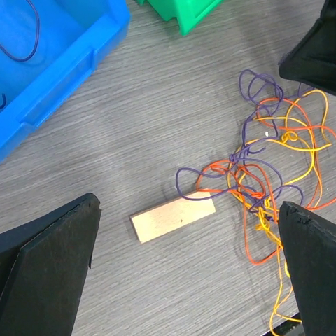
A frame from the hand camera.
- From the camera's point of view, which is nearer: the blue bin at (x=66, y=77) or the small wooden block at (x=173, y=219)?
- Of the blue bin at (x=66, y=77) and the small wooden block at (x=173, y=219), the lower depth value goes to the blue bin.
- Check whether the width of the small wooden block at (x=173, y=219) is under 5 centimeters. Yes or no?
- yes
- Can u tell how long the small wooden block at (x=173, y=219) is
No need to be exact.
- Measured end to end, the small wooden block at (x=173, y=219) is approximately 7 centimeters.
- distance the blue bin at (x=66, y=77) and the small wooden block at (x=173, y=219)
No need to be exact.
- The real-world distance between the blue bin at (x=66, y=77) and the small wooden block at (x=173, y=219) is approximately 14 centimeters.
